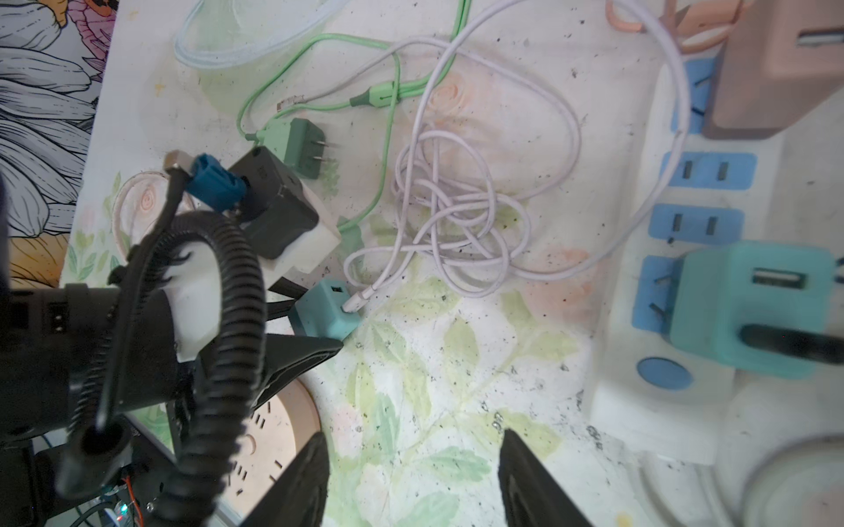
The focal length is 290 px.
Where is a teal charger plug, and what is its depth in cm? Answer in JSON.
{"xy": [743, 284], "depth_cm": 9.7}
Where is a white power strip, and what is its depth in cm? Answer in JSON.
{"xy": [663, 414], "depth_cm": 13.7}
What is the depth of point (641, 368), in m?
0.14
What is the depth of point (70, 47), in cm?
43.3
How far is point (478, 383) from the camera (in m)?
0.20
